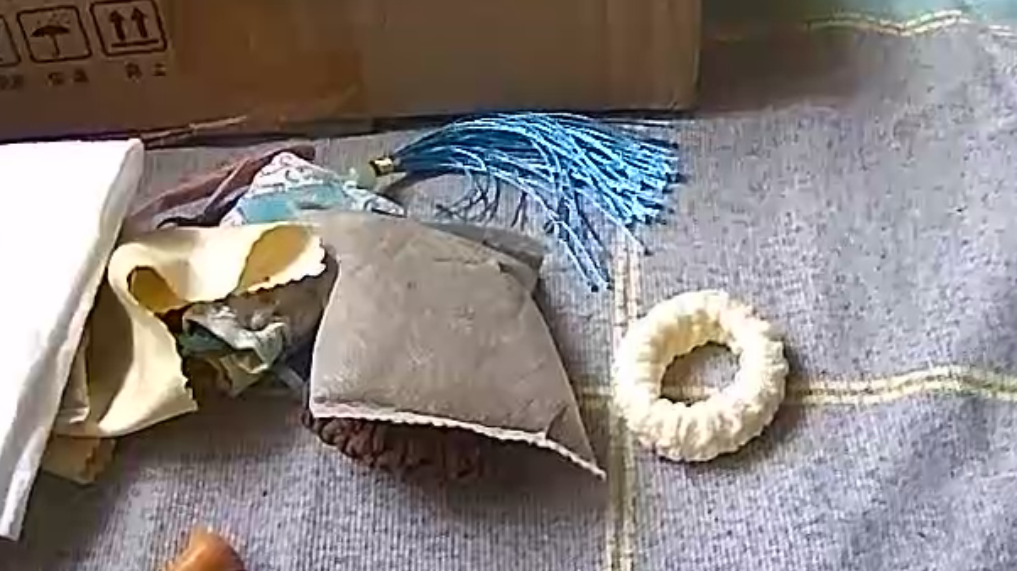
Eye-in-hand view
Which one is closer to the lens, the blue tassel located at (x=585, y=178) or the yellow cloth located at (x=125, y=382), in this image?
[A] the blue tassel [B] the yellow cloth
[B] the yellow cloth
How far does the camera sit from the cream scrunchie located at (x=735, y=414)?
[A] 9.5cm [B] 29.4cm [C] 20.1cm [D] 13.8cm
[B] 29.4cm
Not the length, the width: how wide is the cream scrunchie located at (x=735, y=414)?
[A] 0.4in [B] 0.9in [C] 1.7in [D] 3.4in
[C] 1.7in
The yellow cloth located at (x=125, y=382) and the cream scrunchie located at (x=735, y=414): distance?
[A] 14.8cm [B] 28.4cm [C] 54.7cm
[A] 14.8cm
